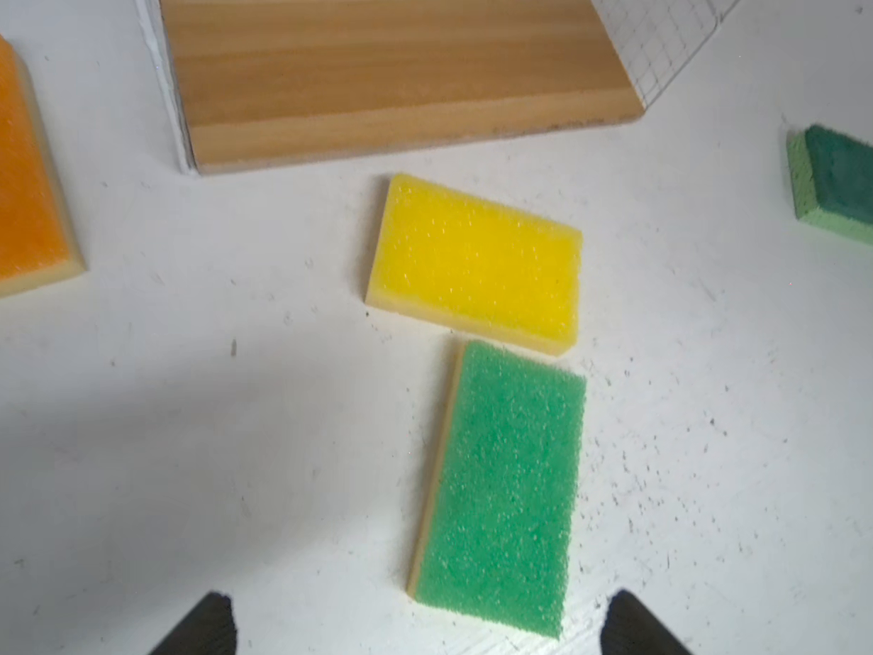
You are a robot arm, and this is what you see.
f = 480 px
To line up with the gripper, the yellow sponge near (476, 266) should be shifted sideways, as seen in the image, to the left.
Best lateral move for the gripper to line up with the green sponge near (491, 558): right.
In image terms, the vertical direction the green sponge near (491, 558) must move to reach the yellow sponge near (476, 266) is up.
